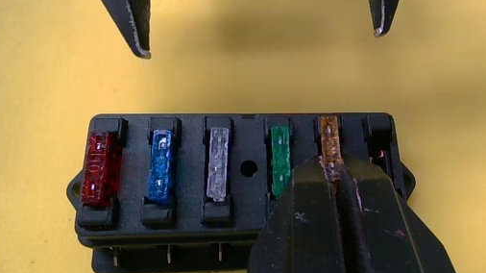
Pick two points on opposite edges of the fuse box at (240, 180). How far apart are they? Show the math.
Physical span: about 4.4 cm
Opposite edges: (240, 115), (241, 268)
Span in the image = sqrt((241 - 240)^2 + (268 - 115)^2) = 153 px
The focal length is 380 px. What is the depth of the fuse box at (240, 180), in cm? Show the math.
Depth = focal length * physical span / span in the image = 380 * 4.4 / 153 = 10.9 cm
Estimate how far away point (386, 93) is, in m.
0.147
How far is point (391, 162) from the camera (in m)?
0.111
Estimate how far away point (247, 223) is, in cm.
9.8
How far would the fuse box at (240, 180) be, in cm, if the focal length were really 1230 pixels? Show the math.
Depth = focal length * physical span / span in the image = 1230 * 4.4 / 153 = 35.4 cm
